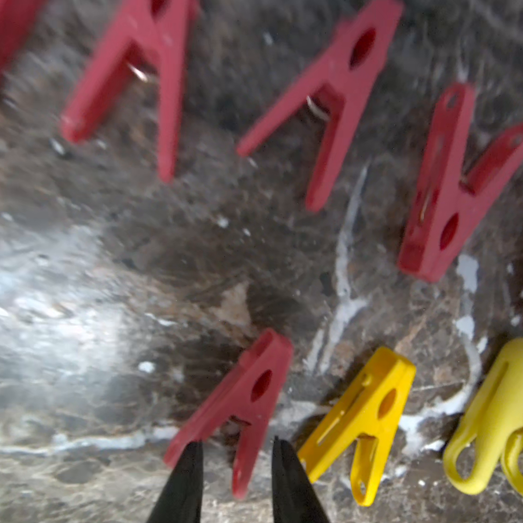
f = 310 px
If the picture were gradually cropped from its left side, which of the yellow clothespin located at (364, 415) or the yellow peg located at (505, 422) would survive longer?
the yellow peg
If the items were listed from top to bottom as they appear in the image, would the yellow peg come before the red clothespin located at (336, 81)?
no
Sweeping the gripper from the image's left edge toward its right edge, which object does it meet first, the red clothespin located at (336, 81) or the yellow peg?
the red clothespin
Scanning the photo bottom row first and moving up, which gets encountered later, the red clothespin located at (336, 81) or the yellow peg?
the red clothespin
If a hand at the photo's centre reaches for the yellow clothespin located at (364, 415), does it go right or left?
right
